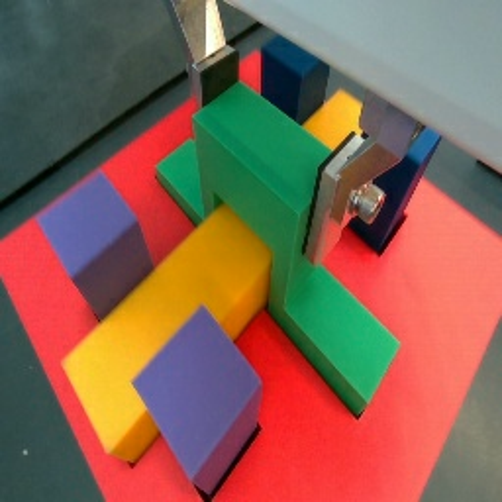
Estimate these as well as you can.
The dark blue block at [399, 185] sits 0.150 m from the camera.
